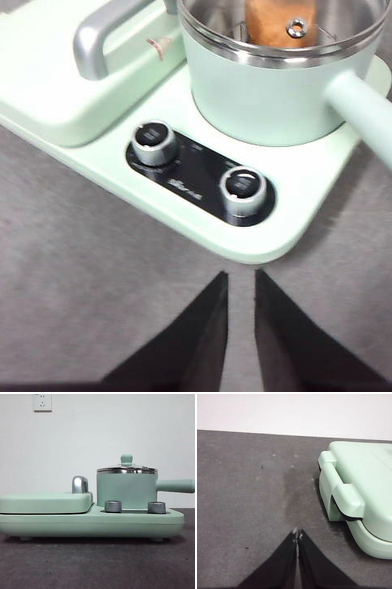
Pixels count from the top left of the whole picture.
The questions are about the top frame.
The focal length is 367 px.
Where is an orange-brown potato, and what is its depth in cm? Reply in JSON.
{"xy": [270, 19], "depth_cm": 29.0}
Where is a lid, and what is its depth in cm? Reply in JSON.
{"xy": [299, 27], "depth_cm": 28.5}
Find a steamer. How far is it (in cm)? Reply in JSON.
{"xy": [275, 98], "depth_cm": 26.5}
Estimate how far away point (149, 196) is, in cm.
28.1
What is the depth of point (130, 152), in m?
0.299
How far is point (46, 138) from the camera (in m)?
0.306
